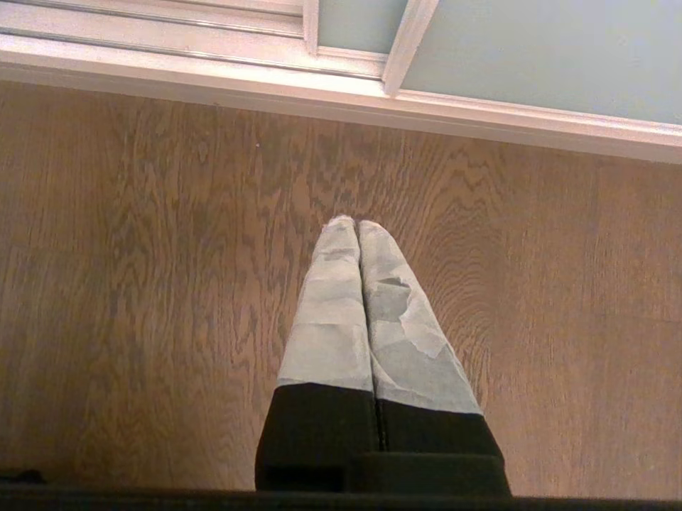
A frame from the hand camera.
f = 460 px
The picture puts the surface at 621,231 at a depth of 27.8 in.
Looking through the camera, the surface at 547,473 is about 25.8 in away.
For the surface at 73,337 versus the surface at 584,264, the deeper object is the surface at 584,264.
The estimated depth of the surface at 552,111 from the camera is 24.2 in.
